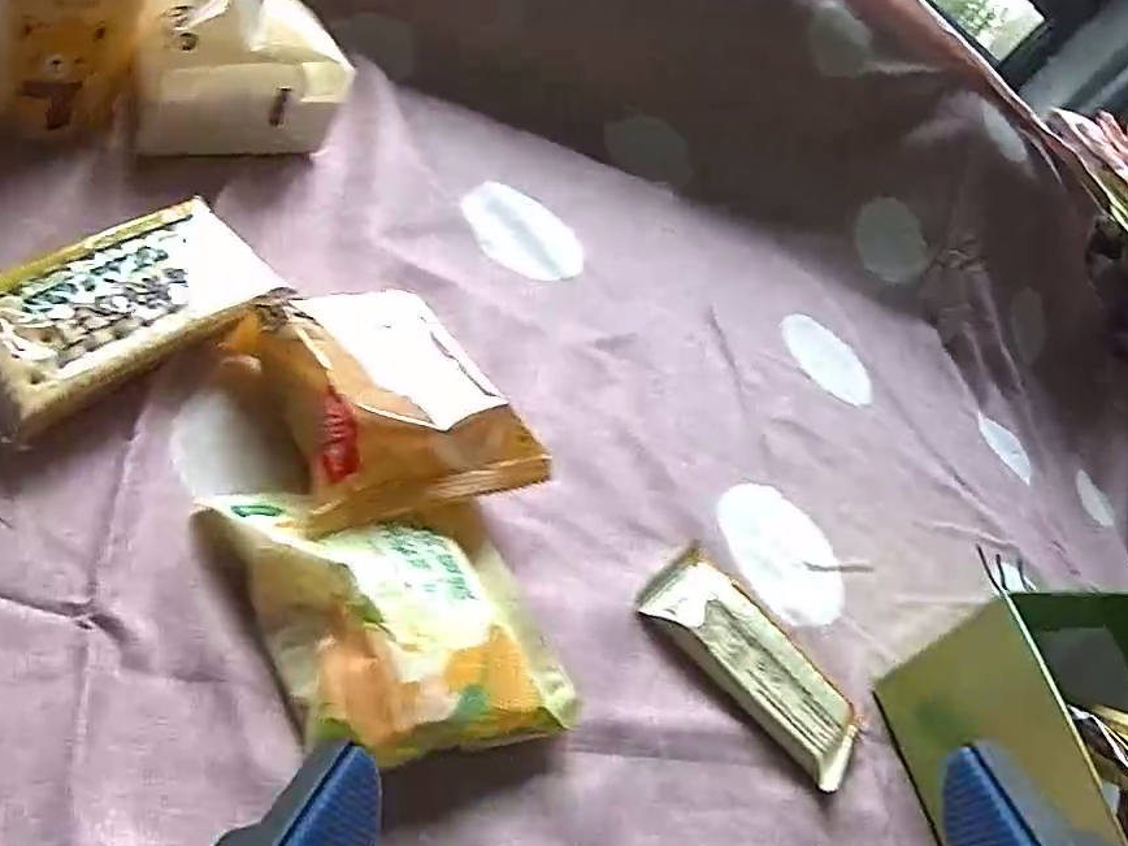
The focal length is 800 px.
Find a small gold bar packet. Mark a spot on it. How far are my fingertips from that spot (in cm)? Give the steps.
Where the fingertips would meet: pixel (668, 742), depth: about 13.1 cm
Small gold bar packet: pixel (753, 668), depth: about 26.8 cm
Forward = object depth - fingertip depth = 26.8 - 13.1 = 13.7 cm
Right of the fingertips: about 2.8 cm
Down from the fingertips: about 1.1 cm
Straight-line distance = sqrt(forward^2 + right^2 + down^2) = sqrt(13.7^2 + 2.8^2 + 1.1^2) = 14.0 cm
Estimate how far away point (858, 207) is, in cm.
56.8
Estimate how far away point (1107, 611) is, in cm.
37.5
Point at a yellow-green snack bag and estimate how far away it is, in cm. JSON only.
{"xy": [408, 636], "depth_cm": 18.5}
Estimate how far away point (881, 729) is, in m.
0.301
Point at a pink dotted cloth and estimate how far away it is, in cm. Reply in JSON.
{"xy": [18, 675], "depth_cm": 13.7}
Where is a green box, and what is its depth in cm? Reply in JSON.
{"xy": [980, 694], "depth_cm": 27.1}
